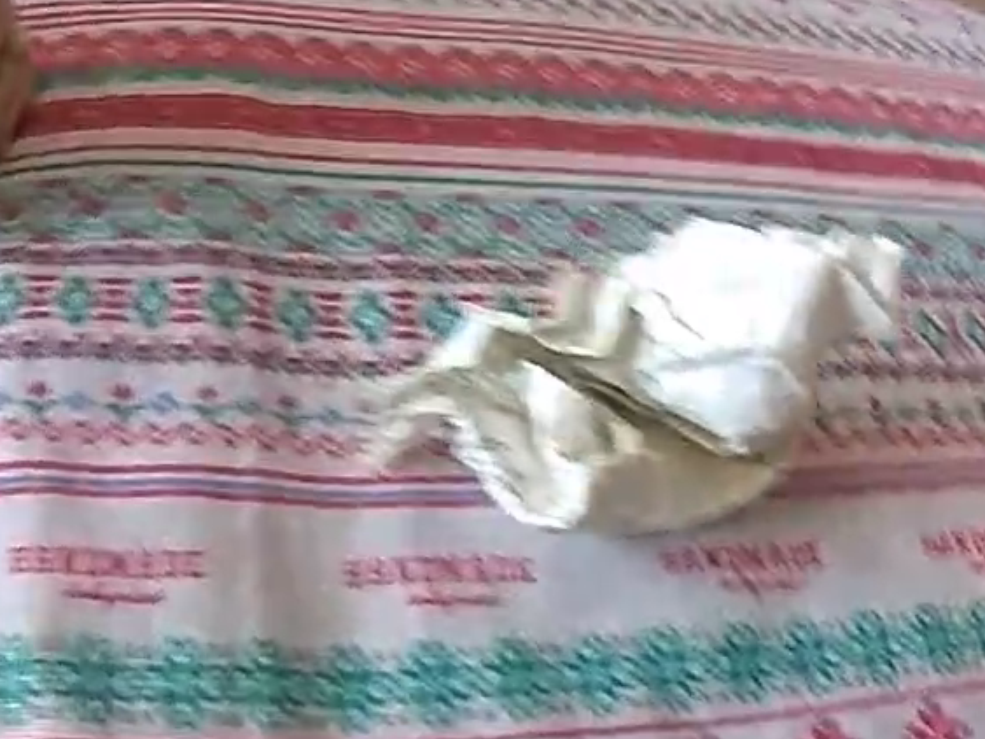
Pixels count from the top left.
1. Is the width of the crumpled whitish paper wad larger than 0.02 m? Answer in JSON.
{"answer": true}
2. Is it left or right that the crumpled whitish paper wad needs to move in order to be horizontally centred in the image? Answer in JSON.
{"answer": "left"}
